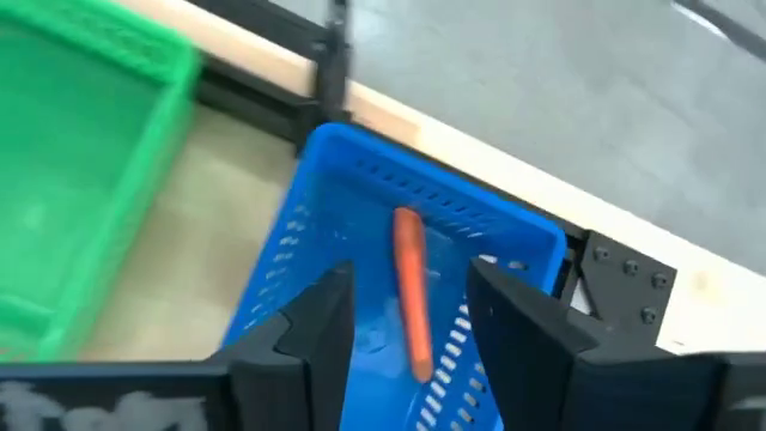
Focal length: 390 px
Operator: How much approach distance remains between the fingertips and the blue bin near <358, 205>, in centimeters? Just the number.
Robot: 9
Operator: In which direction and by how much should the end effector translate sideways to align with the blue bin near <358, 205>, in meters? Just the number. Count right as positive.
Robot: -0.02
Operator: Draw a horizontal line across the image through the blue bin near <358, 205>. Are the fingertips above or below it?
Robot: below
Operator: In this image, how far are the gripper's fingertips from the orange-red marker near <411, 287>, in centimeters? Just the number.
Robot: 9
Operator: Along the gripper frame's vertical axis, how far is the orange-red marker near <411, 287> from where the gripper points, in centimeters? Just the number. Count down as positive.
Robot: 5
